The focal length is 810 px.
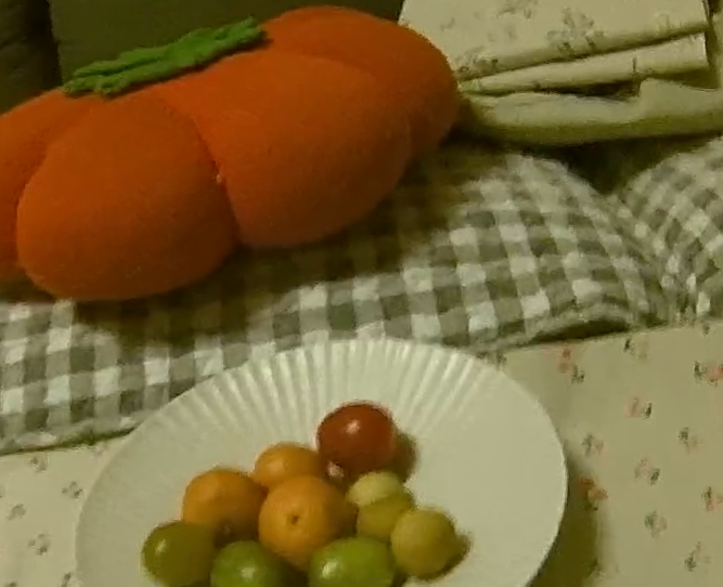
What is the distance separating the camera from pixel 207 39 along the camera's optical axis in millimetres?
554

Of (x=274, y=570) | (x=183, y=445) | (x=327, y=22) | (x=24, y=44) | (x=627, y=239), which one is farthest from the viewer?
(x=24, y=44)

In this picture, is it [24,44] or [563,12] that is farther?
[24,44]

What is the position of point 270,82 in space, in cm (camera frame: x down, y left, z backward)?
(-12.4, 5.0, -46.0)

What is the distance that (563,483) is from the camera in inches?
12.03

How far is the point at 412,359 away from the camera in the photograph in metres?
0.401

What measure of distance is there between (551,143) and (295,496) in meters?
0.386

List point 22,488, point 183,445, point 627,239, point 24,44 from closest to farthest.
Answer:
point 183,445 → point 22,488 → point 627,239 → point 24,44

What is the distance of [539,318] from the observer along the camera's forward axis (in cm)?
42.5

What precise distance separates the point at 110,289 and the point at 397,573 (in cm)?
23.0

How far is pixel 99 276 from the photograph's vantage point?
0.432 metres

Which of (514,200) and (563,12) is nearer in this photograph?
(514,200)

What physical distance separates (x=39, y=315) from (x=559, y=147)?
1.362 feet

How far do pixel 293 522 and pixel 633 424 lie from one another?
178 mm

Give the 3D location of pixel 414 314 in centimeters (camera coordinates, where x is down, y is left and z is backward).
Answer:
(1.1, -2.9, -44.6)

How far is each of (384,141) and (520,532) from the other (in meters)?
0.241

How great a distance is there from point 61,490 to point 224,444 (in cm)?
10.5

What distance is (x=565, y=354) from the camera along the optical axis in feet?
1.346

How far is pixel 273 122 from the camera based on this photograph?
44.0 cm

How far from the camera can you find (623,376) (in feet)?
1.311

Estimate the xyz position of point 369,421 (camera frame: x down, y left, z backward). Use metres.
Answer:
(0.057, -0.004, -0.358)

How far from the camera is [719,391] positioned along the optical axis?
15.04 inches

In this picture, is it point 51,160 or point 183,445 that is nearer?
point 183,445
